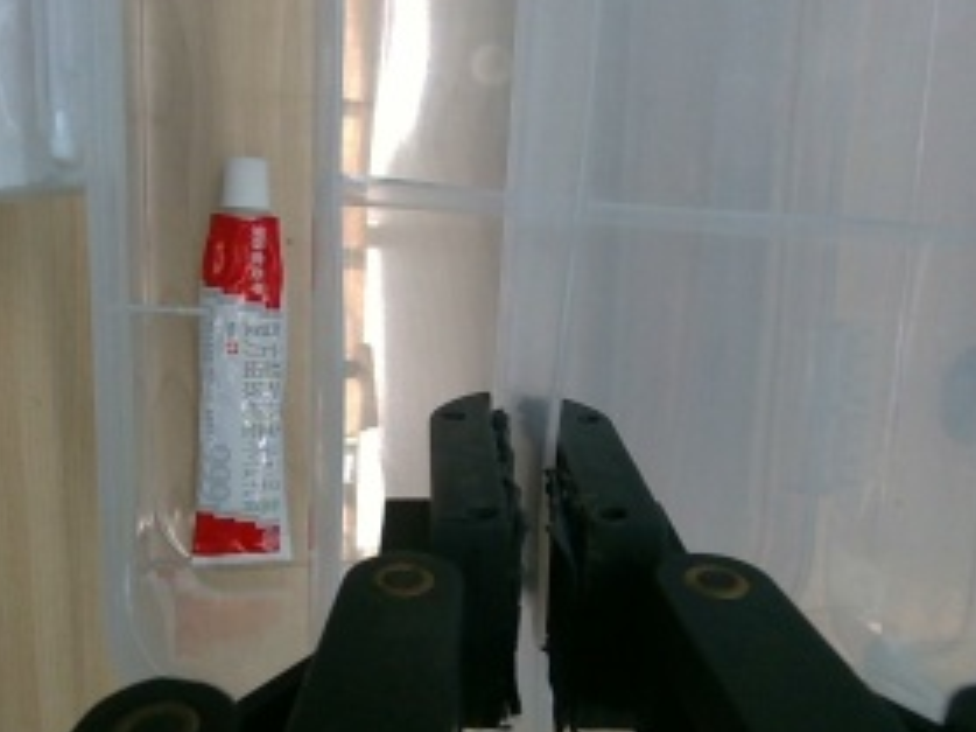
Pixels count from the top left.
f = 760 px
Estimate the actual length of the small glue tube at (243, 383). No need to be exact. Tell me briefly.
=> Around 12 centimetres, longest side.
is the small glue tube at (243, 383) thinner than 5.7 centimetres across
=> yes
